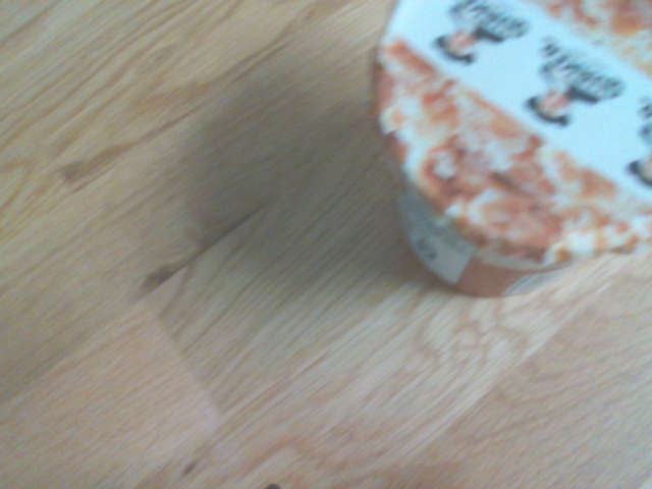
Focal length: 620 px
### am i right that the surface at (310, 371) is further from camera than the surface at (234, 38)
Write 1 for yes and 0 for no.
0

